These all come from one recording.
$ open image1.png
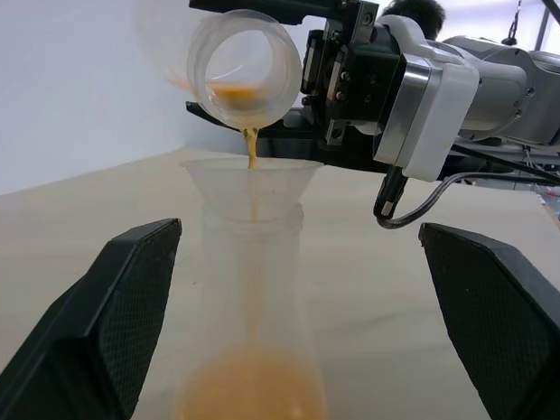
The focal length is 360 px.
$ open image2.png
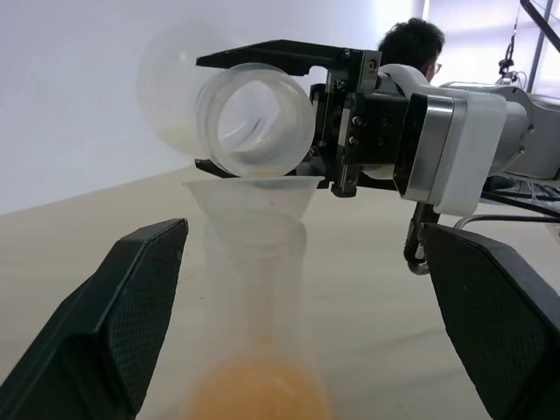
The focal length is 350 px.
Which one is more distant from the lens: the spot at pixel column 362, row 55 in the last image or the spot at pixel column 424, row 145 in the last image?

The spot at pixel column 362, row 55 in the last image is the farther one.

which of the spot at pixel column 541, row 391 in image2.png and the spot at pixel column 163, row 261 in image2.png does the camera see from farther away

The spot at pixel column 163, row 261 in image2.png is the more distant one.

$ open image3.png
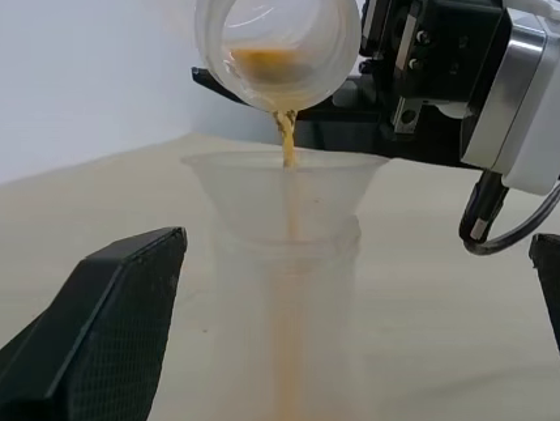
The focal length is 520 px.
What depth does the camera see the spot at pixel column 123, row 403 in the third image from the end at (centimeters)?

Depth: 6.4 cm.

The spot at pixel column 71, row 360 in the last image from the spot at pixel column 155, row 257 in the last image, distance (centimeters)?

~3.0 cm

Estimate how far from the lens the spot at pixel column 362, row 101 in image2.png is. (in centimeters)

Around 15.6 cm.

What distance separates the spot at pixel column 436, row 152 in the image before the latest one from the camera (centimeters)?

The spot at pixel column 436, row 152 in the image before the latest one sits about 13.9 cm away.

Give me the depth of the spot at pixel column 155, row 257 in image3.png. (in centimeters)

It's about 8.9 cm away.

